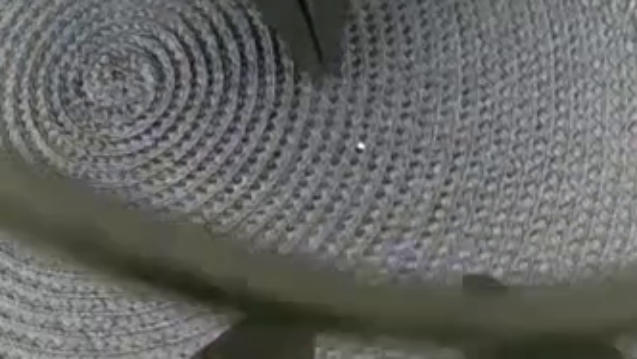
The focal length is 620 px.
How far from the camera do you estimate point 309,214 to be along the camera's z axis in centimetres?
16.9

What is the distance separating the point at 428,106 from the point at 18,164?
0.399 ft

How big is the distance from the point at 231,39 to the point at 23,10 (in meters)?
0.07

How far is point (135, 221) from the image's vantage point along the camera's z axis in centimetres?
17.6

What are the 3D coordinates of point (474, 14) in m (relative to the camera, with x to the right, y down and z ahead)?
(0.046, -0.048, 0.181)

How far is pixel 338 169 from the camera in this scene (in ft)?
0.56

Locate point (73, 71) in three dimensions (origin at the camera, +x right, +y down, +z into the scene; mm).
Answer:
(-74, -33, 190)

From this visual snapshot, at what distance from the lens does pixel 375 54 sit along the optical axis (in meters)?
0.18

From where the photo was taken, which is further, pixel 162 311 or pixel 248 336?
pixel 162 311

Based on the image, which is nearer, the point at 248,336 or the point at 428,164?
the point at 248,336

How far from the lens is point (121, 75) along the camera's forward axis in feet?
0.62

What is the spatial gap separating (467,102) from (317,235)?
0.06 meters

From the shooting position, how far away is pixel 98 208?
0.585 ft

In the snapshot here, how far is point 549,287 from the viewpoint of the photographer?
0.520 ft

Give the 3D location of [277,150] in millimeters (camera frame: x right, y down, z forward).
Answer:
(-12, -8, 175)

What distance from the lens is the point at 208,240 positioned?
0.17 metres

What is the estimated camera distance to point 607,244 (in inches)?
6.29

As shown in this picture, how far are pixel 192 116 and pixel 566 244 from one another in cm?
10.9

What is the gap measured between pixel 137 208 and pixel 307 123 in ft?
0.18

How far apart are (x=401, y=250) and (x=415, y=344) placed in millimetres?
24
